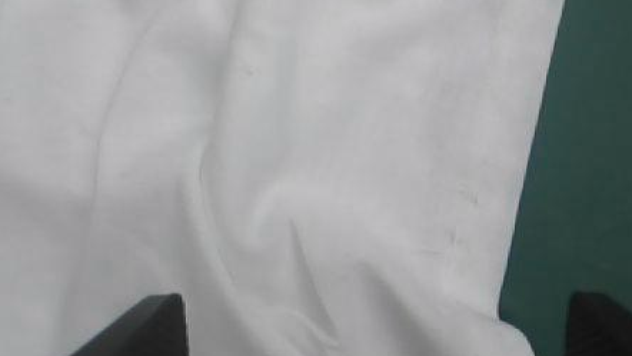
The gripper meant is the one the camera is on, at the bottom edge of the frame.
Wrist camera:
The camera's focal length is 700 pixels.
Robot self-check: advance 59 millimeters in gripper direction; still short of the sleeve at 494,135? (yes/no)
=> yes
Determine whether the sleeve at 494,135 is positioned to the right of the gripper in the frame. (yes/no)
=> yes
